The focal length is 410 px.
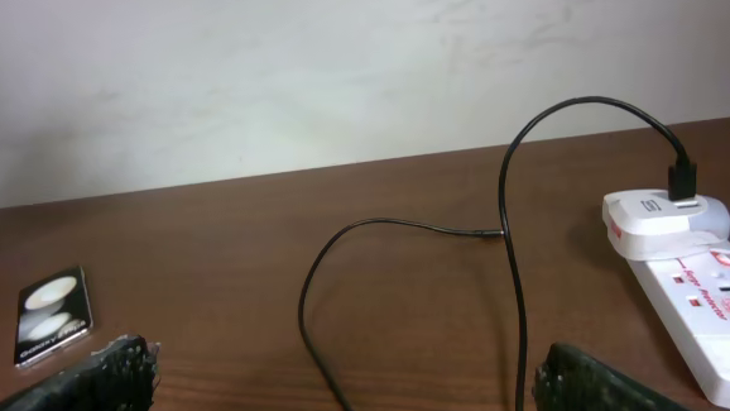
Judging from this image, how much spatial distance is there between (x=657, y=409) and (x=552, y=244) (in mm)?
348

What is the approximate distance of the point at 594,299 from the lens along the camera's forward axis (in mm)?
322

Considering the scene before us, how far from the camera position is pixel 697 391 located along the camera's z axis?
9.68 inches

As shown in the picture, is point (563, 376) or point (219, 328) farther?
point (219, 328)

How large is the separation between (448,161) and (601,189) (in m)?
0.198

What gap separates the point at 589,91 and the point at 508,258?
0.308 meters

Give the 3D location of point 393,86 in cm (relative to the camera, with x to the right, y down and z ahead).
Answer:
(4.0, -16.7, 58.1)

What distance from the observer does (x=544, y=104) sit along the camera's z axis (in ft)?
1.854

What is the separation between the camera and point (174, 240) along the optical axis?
542mm

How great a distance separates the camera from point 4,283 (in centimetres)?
53.0

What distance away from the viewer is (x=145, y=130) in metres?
0.674

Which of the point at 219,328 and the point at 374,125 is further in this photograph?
the point at 374,125

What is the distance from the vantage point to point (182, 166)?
70.0cm

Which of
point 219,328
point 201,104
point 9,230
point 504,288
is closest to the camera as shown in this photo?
point 504,288

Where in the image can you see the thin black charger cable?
[519,292]

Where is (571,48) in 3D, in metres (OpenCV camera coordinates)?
(0.260, -0.198, 0.525)

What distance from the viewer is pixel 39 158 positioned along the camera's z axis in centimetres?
73.7

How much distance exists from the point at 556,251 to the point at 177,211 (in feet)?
1.731
